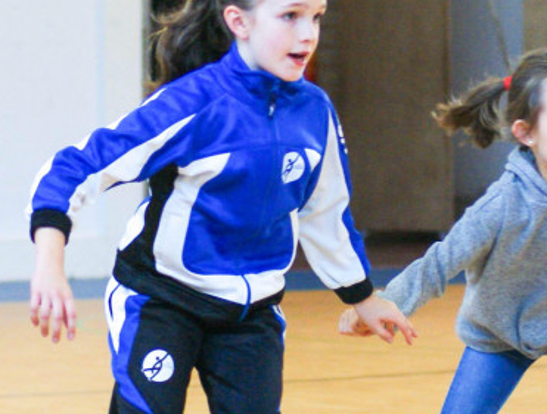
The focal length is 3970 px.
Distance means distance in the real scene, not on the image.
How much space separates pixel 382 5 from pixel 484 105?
21.5m

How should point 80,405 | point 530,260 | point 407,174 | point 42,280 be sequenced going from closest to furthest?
point 42,280 < point 530,260 < point 80,405 < point 407,174

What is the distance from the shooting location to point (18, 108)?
76.1 ft

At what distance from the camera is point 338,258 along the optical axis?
577 centimetres

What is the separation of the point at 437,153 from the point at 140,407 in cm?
2253

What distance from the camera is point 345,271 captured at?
5.79m

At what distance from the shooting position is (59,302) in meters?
5.04

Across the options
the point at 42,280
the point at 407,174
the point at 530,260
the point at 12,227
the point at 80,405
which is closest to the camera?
the point at 42,280

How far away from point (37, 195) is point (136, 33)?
60.3 feet

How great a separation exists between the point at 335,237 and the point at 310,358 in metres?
9.90

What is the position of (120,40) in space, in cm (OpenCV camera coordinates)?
(-90, -98, 2344)

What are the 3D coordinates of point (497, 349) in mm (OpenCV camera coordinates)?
(354, 226, 6274)

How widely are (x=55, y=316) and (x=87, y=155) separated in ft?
1.12

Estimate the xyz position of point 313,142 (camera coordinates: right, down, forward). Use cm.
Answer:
(6, -9, 556)

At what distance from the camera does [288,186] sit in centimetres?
550

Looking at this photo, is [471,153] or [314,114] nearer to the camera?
[314,114]

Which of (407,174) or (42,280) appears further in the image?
(407,174)

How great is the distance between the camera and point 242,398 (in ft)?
17.7

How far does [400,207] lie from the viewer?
28.3 meters

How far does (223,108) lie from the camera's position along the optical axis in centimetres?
542

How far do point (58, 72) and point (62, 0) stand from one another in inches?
16.7

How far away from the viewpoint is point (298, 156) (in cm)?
550

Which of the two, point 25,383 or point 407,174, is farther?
point 407,174
